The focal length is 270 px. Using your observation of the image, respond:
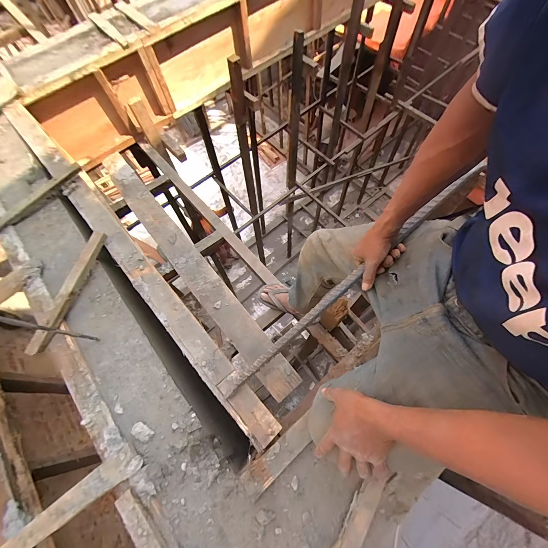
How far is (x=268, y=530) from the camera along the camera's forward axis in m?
0.520

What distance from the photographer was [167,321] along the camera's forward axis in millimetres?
682

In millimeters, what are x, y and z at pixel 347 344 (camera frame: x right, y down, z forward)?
(286, 274, 1036)

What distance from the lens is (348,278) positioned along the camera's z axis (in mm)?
558

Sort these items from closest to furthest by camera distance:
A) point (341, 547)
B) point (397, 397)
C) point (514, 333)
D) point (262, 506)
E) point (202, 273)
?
point (514, 333) → point (397, 397) → point (341, 547) → point (262, 506) → point (202, 273)

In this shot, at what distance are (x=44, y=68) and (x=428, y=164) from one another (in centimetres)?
172.6

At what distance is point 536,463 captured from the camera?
0.725 feet

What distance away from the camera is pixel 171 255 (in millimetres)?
1180

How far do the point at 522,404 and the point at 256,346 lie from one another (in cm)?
79.1

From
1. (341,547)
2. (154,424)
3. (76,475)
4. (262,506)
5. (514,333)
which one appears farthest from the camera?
(76,475)

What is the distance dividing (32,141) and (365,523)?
1.486 m

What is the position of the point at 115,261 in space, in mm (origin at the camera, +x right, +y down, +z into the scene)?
(-454, -35, 763)

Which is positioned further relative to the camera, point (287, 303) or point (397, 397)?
point (287, 303)

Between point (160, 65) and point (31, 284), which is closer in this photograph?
point (31, 284)

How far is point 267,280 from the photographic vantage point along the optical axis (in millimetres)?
1186

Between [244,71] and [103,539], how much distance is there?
259.3 centimetres

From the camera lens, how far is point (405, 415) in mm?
346

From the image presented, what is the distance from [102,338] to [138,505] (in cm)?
37.6

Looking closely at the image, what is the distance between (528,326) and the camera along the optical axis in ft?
0.795

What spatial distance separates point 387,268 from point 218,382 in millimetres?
457

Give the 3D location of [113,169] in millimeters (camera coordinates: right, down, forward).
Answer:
(-848, -554, 1403)

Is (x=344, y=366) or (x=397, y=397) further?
(x=344, y=366)

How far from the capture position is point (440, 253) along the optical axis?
1.525 feet
